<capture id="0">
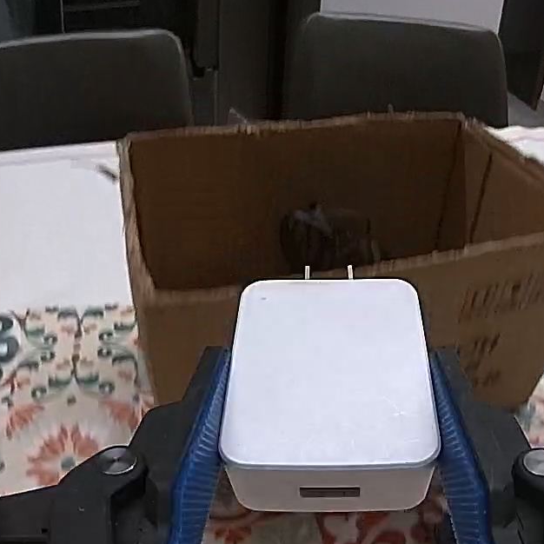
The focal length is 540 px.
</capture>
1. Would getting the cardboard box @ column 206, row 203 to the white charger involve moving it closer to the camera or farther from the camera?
closer
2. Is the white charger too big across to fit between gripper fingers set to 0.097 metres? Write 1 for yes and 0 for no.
0
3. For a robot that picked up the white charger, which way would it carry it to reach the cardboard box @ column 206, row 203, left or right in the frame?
left
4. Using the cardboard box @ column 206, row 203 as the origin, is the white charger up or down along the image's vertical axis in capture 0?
down
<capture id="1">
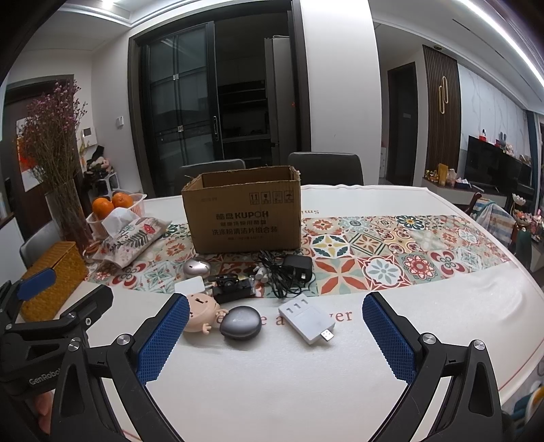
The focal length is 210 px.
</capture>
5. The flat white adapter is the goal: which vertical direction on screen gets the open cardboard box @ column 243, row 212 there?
down
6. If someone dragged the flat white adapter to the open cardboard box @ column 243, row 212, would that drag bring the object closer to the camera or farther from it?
farther
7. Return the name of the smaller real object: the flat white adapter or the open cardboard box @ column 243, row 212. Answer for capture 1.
the flat white adapter
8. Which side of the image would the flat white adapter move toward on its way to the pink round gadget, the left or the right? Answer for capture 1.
left
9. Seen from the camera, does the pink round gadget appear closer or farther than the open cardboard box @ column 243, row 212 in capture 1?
closer
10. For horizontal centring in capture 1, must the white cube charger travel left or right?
right
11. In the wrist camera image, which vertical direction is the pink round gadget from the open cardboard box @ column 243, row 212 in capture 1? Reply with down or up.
down
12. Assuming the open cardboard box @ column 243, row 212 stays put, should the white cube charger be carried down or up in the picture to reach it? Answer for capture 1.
up
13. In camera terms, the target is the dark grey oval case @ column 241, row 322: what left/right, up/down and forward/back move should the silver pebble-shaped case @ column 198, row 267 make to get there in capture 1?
right by 0.097 metres; down by 0.056 metres; back by 0.107 metres
